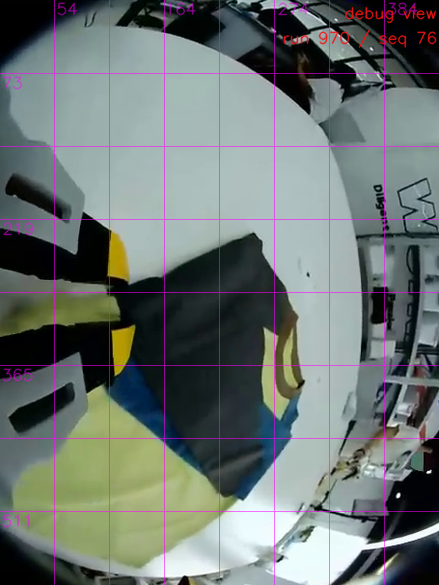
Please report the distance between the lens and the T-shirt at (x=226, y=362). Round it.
0.17 m
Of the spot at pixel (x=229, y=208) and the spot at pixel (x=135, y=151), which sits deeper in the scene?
The spot at pixel (x=229, y=208)
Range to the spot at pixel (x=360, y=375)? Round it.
1.23 m
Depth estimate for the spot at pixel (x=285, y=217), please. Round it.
0.26 m
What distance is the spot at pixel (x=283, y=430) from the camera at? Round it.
0.26 m
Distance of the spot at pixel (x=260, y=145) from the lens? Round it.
0.23 m
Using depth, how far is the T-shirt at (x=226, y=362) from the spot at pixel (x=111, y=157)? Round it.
0.19 m
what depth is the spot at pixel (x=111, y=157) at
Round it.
0.11 m
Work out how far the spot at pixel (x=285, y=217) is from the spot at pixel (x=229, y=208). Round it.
0.11 m
